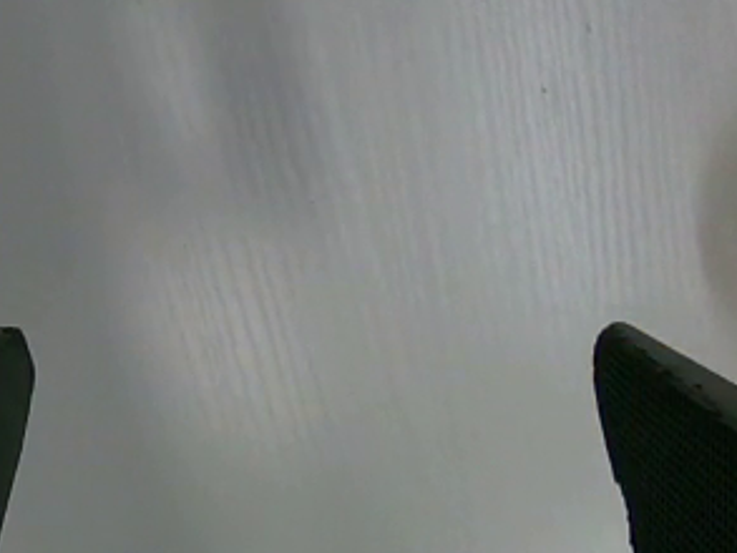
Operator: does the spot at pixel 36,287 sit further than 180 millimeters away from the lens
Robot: yep
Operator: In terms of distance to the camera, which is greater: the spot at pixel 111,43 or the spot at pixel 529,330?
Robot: In terms of distance to the camera, between the spot at pixel 111,43 and the spot at pixel 529,330 the larger belongs to the spot at pixel 529,330.
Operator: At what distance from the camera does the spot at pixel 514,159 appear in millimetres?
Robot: From the viewpoint of this photo, the spot at pixel 514,159 is 291 millimeters away.
